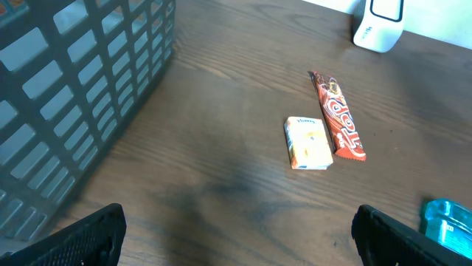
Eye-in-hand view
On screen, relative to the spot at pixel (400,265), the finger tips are higher.
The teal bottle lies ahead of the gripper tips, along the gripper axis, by 6.2 inches.
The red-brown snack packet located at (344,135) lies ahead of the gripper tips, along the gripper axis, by 9.9 inches.
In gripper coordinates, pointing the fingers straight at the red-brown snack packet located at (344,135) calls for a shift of 6.3 inches to the right and 3.5 inches down.
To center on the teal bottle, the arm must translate right.
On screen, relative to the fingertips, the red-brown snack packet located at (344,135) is higher.
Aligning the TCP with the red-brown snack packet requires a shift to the right.
